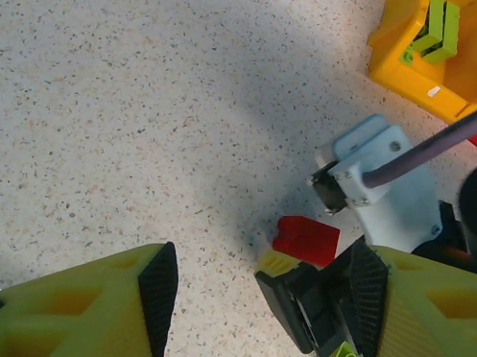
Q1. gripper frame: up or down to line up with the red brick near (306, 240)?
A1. down

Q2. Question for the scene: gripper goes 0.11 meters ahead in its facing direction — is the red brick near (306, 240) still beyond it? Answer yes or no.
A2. yes

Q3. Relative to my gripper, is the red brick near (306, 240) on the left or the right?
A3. right

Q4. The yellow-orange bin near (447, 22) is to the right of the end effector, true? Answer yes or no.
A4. yes

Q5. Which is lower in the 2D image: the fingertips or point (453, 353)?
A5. point (453, 353)

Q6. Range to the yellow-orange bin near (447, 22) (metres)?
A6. 0.409

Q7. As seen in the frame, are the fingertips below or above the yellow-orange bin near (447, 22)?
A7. below

